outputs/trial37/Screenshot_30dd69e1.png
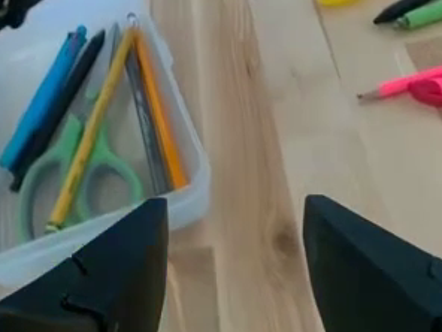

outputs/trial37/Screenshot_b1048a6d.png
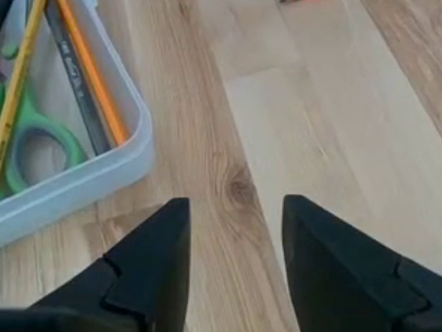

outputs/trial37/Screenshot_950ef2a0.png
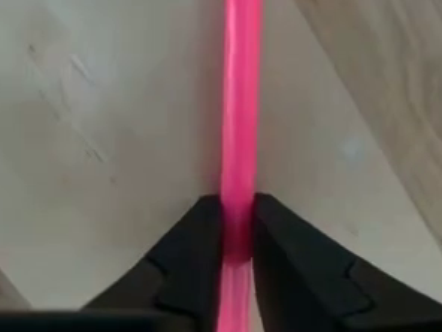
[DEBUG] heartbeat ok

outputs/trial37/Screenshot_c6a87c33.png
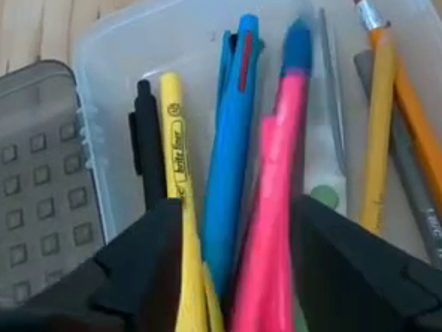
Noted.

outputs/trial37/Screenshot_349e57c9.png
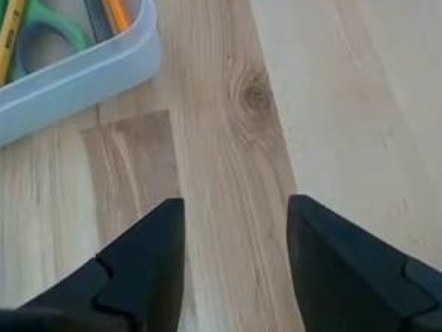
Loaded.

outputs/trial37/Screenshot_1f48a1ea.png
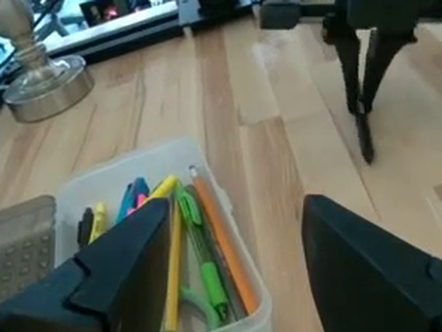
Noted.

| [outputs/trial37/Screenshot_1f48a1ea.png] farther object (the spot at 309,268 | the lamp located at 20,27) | the lamp located at 20,27 |
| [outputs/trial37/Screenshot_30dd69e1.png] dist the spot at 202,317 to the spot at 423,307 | 180 mm |
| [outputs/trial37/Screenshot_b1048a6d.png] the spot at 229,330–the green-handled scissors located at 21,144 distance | 137 mm |
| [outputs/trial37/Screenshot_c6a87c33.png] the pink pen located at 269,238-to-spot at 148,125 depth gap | 33 mm |
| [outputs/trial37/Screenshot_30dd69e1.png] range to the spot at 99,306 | 61 mm |
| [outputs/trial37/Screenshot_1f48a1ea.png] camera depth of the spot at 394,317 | 70 mm |
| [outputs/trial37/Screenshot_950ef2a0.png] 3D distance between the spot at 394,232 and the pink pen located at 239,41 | 57 mm |
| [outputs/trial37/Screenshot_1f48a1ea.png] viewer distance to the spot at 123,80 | 666 mm |
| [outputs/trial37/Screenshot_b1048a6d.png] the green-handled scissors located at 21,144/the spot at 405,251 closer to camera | the spot at 405,251 |
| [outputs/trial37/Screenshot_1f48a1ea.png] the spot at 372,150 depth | 399 mm |
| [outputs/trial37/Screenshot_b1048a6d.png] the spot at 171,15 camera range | 287 mm |
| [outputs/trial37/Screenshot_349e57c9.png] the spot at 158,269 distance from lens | 73 mm |
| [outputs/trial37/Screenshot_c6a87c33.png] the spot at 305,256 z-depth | 95 mm |
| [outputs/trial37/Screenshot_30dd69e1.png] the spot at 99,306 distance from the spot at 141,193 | 207 mm |
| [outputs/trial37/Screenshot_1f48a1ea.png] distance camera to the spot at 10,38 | 624 mm |
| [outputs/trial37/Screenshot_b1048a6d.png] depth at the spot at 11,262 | 225 mm |
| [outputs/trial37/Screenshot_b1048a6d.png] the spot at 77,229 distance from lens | 229 mm |
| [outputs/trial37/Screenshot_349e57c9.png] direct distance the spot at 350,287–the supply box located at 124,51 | 134 mm |
